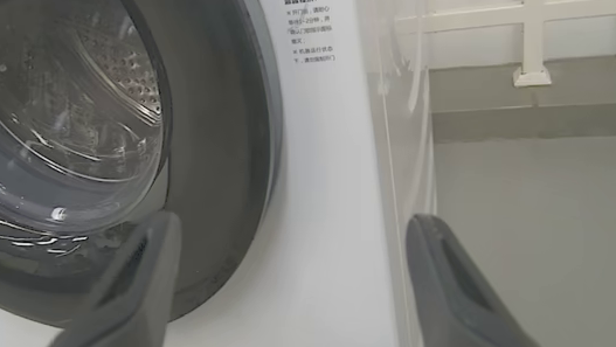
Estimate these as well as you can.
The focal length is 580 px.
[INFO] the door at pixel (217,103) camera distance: 39.0 cm
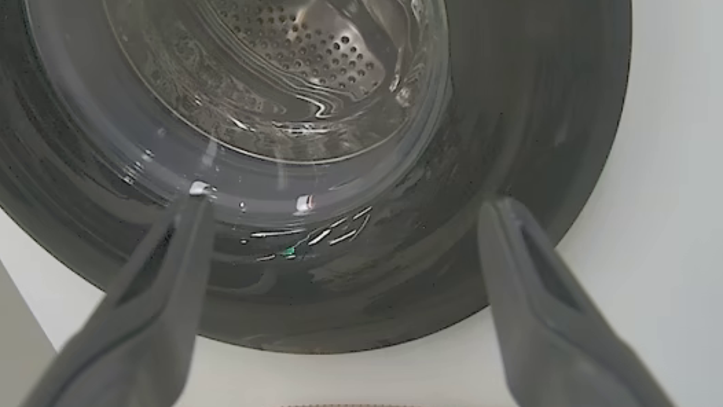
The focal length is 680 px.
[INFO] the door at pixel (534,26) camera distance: 35.2 cm
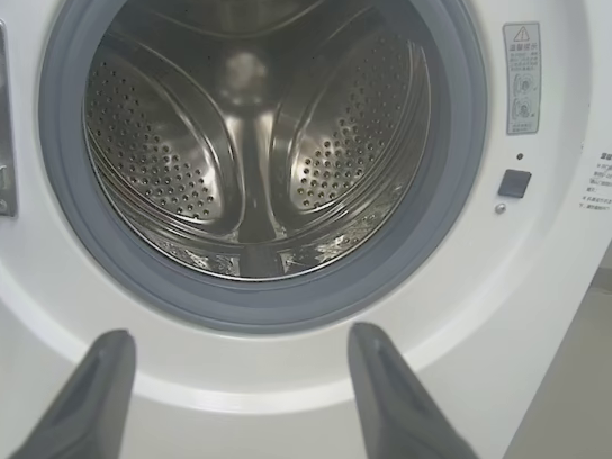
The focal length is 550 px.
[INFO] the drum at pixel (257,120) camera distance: 75.2 cm
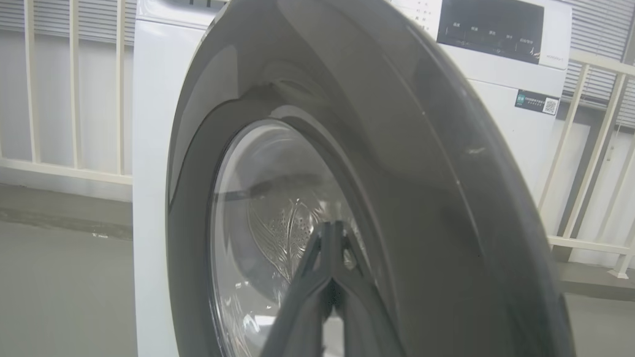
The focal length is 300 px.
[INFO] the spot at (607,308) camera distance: 113.3 cm
